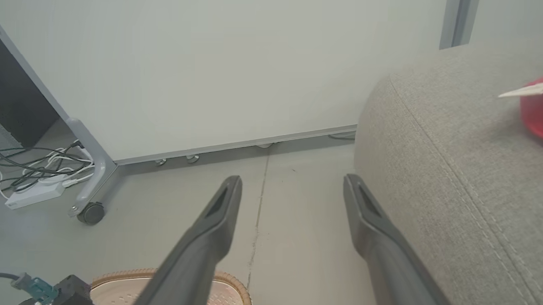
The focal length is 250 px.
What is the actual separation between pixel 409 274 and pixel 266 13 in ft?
1.91

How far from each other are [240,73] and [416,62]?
41.1 centimetres

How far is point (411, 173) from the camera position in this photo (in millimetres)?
209

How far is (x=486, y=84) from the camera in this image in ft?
0.69

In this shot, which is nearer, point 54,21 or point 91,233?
point 54,21

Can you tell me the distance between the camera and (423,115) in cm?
22.8

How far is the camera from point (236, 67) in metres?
0.61

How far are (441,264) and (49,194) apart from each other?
113.2cm

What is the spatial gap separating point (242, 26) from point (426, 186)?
511 mm

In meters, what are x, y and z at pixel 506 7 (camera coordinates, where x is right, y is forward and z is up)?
(0.509, 0.497, 0.316)

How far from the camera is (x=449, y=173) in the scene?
17.4 centimetres

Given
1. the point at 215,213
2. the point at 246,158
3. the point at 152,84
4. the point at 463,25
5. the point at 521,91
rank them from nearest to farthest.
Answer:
the point at 215,213 < the point at 521,91 < the point at 463,25 < the point at 152,84 < the point at 246,158

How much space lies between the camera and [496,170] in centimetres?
15.1

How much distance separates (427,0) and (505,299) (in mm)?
592

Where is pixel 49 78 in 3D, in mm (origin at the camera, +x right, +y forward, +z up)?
(-553, 651, 185)

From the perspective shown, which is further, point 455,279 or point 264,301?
point 264,301

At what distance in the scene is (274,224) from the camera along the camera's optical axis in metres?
0.59

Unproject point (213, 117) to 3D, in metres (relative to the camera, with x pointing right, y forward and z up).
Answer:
(-0.158, 0.702, 0.096)

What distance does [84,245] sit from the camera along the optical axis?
669 mm

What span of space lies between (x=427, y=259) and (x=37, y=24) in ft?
2.71

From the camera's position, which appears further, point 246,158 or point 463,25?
point 246,158

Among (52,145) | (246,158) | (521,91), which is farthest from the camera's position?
(52,145)

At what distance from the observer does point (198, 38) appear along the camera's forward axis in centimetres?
57.6
